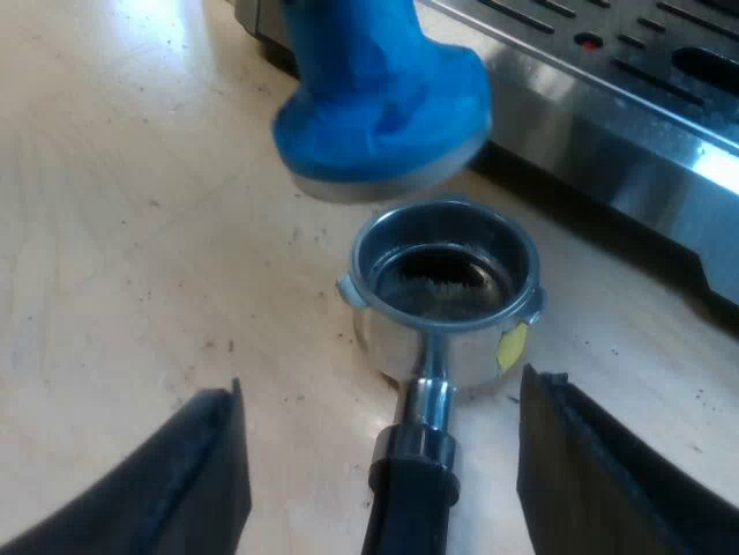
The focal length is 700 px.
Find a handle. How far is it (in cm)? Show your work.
Pixel: (417, 491)
Endpoints: (373, 505), (448, 512)
Size in the image = √((448 - 373)² + (512 - 505)²) = 75 px
True size ≈ 2.0 cm
Distance from the camera = focal length × true size / size in the image = 700 × 2.0 / 75 = 18.7 cm
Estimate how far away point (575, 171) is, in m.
0.259
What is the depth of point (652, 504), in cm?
7.9
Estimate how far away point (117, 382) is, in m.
0.234
